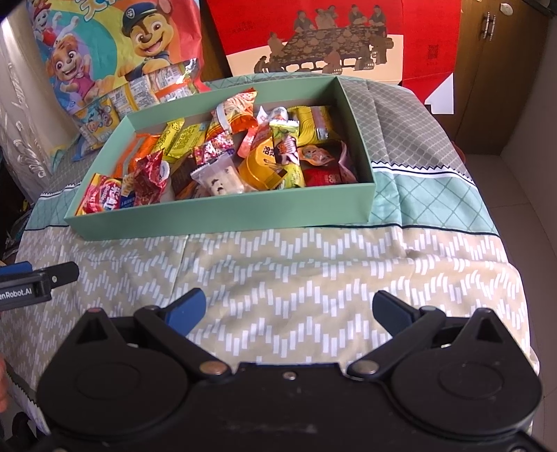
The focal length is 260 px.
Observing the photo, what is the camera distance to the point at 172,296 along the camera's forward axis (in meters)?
0.244

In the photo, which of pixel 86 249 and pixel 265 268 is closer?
pixel 265 268

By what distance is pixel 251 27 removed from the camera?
366 millimetres

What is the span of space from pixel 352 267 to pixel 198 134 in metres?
0.288

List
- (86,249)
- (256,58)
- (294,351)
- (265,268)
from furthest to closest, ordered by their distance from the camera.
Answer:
(256,58)
(86,249)
(265,268)
(294,351)

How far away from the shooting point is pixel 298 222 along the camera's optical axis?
10.34 inches

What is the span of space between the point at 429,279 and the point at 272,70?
464mm

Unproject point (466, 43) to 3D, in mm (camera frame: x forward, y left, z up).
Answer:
(528, -588, 615)

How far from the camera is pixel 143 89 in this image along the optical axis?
0.359m

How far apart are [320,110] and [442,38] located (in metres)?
0.402

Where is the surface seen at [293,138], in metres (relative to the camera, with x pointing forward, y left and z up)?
(0.299, -0.007, 0.109)

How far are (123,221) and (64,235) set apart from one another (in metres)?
0.172

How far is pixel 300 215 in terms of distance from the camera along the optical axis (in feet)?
0.830

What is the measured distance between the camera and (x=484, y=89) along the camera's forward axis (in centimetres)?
67.7

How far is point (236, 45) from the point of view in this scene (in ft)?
1.294

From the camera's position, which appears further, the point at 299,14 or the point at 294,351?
the point at 299,14

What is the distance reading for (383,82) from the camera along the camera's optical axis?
46.6 centimetres

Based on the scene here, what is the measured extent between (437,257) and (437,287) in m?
0.030

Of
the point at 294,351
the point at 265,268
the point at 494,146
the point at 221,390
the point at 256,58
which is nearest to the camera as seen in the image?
the point at 221,390

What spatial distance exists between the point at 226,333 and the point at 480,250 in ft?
0.923

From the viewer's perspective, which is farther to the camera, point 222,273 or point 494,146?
point 494,146

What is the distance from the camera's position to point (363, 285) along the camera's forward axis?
0.223 m

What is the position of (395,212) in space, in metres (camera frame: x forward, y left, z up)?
(0.265, -0.118, 0.018)
